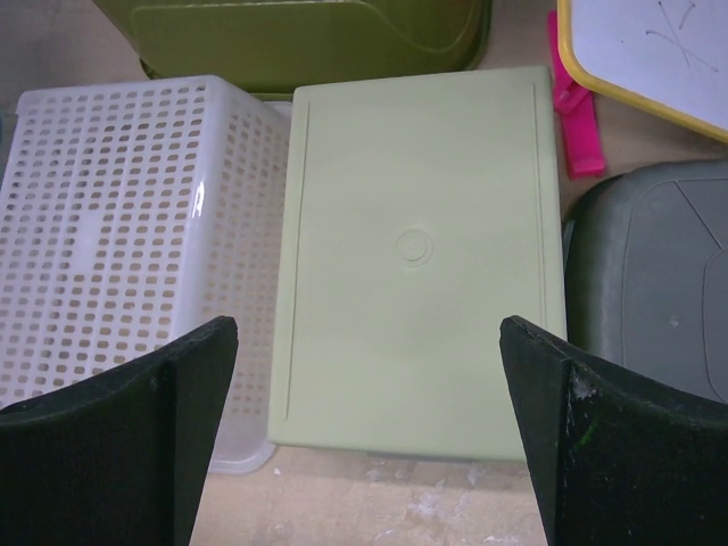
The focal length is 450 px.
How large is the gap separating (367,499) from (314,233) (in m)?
0.214

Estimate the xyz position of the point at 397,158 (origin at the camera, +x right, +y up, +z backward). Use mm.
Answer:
(18, 85, -315)

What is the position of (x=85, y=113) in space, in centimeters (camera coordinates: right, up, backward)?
(-23.3, 13.5, -35.9)

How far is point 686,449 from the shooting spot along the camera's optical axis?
0.062 meters

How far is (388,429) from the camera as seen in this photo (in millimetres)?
280

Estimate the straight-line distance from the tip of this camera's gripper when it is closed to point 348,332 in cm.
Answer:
14.9

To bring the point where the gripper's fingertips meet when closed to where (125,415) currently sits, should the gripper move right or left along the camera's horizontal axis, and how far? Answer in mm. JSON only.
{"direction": "left", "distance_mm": 45}

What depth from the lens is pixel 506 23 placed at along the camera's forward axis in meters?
0.415

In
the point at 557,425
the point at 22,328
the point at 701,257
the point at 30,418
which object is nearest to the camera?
the point at 30,418

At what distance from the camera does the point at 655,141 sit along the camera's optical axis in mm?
361

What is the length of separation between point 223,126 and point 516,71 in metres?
0.216

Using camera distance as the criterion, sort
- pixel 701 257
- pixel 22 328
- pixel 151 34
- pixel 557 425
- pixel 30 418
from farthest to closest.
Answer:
pixel 151 34 → pixel 22 328 → pixel 701 257 → pixel 557 425 → pixel 30 418

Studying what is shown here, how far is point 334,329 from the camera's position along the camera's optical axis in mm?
299

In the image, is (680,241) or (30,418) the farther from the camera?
(680,241)

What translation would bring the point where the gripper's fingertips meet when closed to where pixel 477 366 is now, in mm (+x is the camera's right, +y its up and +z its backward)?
(66, -38, -125)

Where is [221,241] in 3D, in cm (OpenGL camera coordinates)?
(-11.1, 2.8, -33.1)

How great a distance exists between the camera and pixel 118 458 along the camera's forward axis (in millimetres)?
81

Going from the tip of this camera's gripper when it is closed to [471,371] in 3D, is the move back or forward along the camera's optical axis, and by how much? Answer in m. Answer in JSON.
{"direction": "forward", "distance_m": 0.125}

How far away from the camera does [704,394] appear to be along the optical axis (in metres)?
0.269

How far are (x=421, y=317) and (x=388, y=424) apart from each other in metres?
0.070

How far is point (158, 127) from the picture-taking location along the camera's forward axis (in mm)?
339

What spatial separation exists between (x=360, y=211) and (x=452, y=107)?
9.8 centimetres

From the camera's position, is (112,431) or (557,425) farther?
(557,425)

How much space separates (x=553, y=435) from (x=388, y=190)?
0.754 ft

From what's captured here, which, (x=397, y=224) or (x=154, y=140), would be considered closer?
(x=397, y=224)

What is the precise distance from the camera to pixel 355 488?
0.356 metres

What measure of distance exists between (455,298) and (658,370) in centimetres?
13.4
